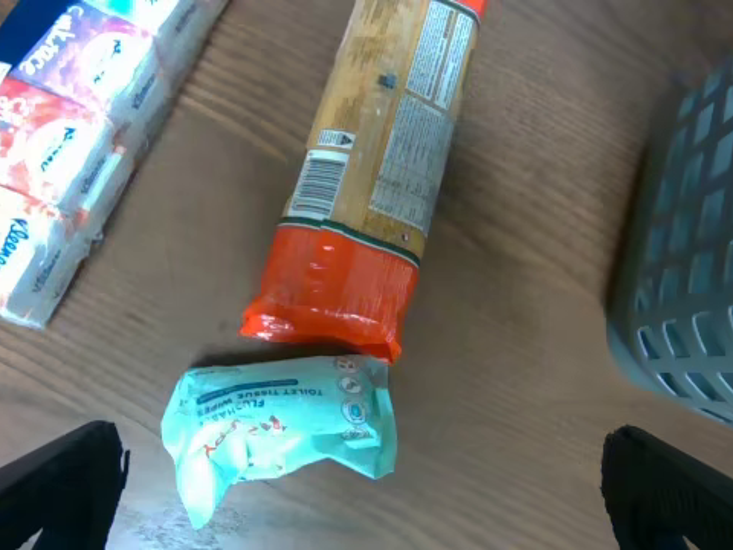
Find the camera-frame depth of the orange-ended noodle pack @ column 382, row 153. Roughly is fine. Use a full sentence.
From the viewpoint of this photo, the orange-ended noodle pack @ column 382, row 153 is 0.29 metres away.
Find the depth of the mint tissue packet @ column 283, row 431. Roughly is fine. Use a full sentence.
From the viewpoint of this photo, the mint tissue packet @ column 283, row 431 is 0.23 metres away.
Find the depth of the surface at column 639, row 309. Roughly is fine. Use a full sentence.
From the viewpoint of this photo, the surface at column 639, row 309 is 0.28 metres away.
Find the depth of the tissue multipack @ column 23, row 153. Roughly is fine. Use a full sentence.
From the viewpoint of this photo, the tissue multipack @ column 23, row 153 is 0.24 metres away.
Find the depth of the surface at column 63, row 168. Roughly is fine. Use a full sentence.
From the viewpoint of this photo, the surface at column 63, row 168 is 0.24 metres away.
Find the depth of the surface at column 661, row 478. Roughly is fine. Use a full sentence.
From the viewpoint of this photo, the surface at column 661, row 478 is 0.08 metres away.
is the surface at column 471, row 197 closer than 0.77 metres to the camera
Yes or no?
Yes
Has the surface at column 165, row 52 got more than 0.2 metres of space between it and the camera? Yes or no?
Yes
